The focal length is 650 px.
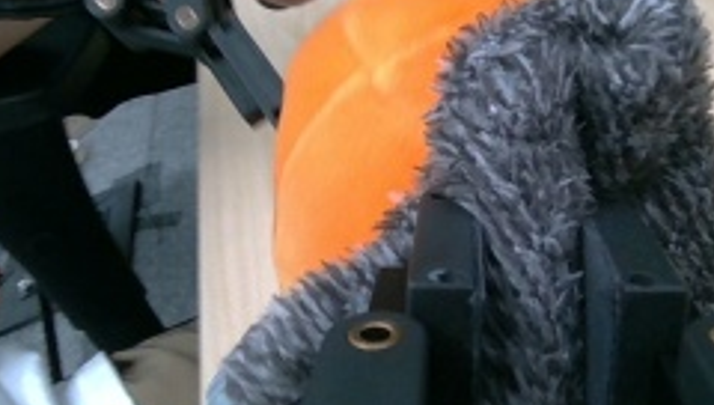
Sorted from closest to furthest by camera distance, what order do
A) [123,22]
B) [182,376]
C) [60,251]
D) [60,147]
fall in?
[123,22] < [182,376] < [60,147] < [60,251]

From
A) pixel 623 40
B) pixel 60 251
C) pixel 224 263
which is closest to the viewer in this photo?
pixel 623 40

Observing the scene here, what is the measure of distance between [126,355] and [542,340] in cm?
37.8

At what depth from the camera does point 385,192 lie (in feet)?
0.375

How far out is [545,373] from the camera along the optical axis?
7.8cm

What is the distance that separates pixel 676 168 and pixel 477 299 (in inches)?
1.57

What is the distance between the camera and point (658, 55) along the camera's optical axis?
0.254 ft

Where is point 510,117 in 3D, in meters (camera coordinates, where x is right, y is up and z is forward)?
(0.020, 0.011, 0.081)

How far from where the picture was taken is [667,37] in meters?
0.077

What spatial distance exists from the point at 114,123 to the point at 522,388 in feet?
6.217

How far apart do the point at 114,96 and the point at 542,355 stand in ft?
5.022

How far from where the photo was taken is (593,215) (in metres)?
0.082

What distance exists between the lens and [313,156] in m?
0.125

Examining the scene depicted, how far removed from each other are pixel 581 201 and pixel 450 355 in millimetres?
28

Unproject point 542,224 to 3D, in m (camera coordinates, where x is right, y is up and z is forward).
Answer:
(0.024, -0.003, 0.080)

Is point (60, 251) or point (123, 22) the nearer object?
point (123, 22)

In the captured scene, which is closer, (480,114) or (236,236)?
(480,114)

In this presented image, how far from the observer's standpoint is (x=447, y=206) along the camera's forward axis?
3.47 inches

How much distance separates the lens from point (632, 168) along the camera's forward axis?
86 millimetres

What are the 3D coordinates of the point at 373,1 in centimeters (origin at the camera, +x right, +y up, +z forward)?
(0.3, 3.9, 12.6)

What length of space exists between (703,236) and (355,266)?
0.167 feet

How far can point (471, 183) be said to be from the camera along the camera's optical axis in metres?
0.085
